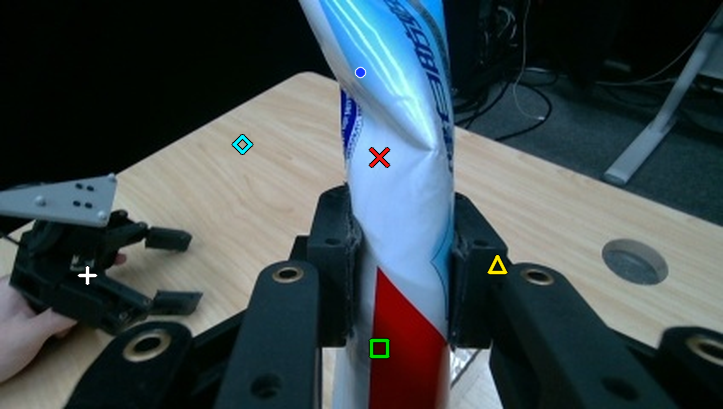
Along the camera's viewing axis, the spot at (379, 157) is 0.08 meters out.
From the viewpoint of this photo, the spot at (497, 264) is 0.08 meters away.
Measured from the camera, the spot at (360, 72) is 0.08 meters away.
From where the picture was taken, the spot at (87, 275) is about 0.28 meters away.
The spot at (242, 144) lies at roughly 0.51 meters from the camera.
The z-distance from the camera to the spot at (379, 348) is 0.08 meters.
